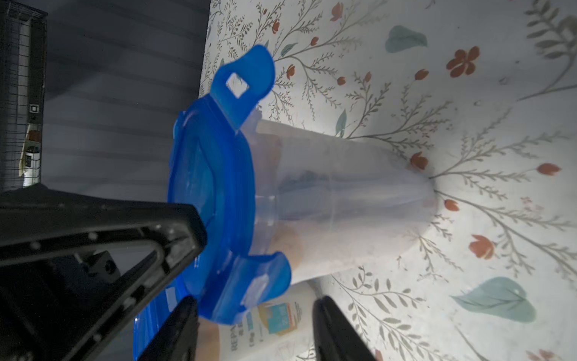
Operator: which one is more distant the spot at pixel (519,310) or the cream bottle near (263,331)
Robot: The cream bottle near (263,331) is further away.
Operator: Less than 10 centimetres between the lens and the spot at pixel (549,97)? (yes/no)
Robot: No.
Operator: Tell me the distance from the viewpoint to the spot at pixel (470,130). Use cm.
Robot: Looks like 16.2 centimetres.
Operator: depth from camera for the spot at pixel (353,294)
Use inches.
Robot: Looks like 8.7 inches.
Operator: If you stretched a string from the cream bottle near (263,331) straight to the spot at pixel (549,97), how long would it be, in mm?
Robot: It comes to 214 millimetres.
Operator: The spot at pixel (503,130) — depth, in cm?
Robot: The spot at pixel (503,130) sits about 15.0 centimetres away.
